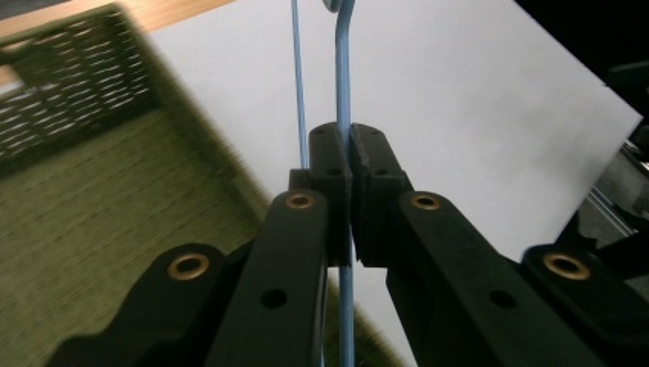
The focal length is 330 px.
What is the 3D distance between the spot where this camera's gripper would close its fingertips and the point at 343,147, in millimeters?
9

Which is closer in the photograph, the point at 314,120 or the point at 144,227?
the point at 144,227

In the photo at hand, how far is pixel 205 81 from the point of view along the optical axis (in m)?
0.373

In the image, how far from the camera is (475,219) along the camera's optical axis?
0.400 metres

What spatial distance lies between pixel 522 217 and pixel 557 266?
0.414m

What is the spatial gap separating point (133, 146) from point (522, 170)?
1.556 feet

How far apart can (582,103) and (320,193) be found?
25.23 inches

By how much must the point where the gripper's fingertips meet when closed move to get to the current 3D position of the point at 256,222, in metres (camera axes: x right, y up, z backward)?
(-0.070, -0.042, -0.212)

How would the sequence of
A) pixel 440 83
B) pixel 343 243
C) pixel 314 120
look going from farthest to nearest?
1. pixel 440 83
2. pixel 314 120
3. pixel 343 243

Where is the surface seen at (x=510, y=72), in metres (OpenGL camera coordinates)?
(0.294, 0.176, -0.523)

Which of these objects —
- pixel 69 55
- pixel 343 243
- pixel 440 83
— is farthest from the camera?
pixel 440 83

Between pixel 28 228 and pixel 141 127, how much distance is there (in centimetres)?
12.6

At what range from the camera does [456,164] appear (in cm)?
42.4

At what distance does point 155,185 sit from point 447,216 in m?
0.305

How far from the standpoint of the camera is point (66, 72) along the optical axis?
0.273 metres

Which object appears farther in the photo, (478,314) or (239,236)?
(239,236)

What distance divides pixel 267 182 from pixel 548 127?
1.423 ft

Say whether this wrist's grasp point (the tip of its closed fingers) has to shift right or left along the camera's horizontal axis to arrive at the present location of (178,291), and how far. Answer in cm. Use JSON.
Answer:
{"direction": "left", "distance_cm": 3.0}

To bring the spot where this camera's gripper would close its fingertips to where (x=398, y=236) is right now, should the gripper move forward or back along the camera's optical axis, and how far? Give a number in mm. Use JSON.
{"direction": "back", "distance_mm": 27}

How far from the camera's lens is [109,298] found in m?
0.271

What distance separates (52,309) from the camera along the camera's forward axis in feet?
0.847

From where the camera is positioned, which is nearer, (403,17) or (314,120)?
(314,120)

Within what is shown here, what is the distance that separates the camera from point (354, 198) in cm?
9.7

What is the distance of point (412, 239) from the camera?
0.072 m

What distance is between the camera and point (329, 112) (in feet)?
1.322

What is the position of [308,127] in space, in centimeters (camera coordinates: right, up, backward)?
(-1.9, 6.5, -38.6)

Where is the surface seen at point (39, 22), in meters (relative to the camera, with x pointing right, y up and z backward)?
(-0.298, 0.169, -0.344)
